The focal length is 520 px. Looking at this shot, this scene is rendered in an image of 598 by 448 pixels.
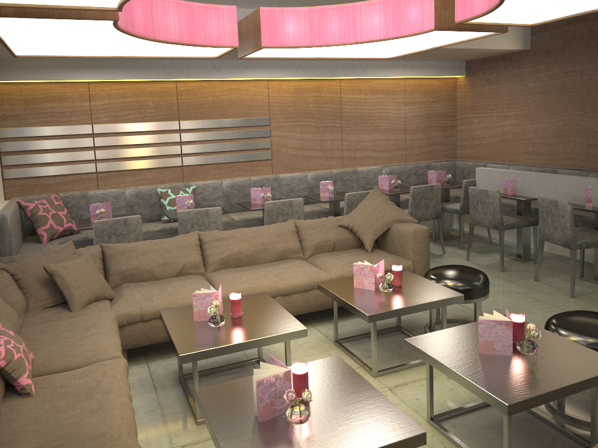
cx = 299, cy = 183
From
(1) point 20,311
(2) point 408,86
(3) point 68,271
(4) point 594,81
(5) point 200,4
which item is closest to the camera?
(5) point 200,4

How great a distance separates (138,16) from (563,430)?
2724mm

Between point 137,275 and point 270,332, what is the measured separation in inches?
53.9

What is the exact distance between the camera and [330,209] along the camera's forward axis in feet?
18.4

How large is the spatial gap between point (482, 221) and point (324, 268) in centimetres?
197

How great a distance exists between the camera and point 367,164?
6761 millimetres

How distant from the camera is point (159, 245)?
372 centimetres

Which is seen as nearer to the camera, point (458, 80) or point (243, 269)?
point (243, 269)

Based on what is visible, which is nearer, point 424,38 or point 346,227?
point 424,38

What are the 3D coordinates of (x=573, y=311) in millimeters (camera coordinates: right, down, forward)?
(1420, 664, 2668)

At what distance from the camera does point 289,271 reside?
3.73 m

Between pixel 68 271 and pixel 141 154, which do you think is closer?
pixel 68 271

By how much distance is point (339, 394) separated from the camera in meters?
2.01

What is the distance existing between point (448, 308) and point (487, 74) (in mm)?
3789

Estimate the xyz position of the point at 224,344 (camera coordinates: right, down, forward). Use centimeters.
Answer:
(-36, 79, 252)

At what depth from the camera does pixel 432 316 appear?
3398mm

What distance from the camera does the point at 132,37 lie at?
2443 mm

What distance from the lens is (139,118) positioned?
560cm

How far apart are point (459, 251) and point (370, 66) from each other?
2.51 metres

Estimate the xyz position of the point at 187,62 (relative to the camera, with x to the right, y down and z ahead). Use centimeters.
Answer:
(-120, -130, 556)

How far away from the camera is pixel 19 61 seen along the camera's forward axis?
16.2 feet

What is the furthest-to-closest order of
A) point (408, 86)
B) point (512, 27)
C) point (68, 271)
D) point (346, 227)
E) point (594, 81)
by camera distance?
1. point (408, 86)
2. point (512, 27)
3. point (594, 81)
4. point (346, 227)
5. point (68, 271)

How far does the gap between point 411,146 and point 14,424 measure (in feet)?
19.2
